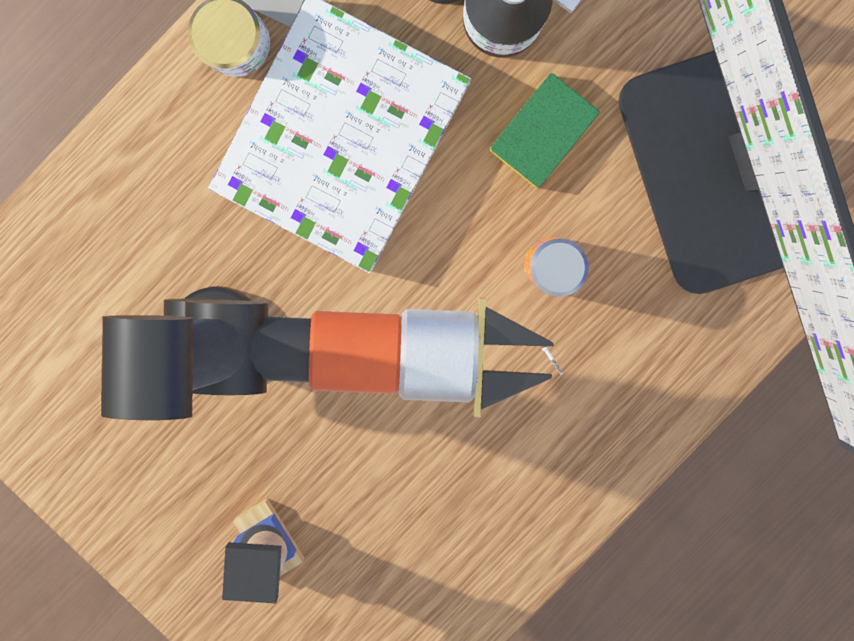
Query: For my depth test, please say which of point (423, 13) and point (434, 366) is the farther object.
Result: point (423, 13)
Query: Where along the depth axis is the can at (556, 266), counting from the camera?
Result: roughly 1.87 m
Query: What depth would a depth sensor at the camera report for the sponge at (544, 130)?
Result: roughly 1.97 m
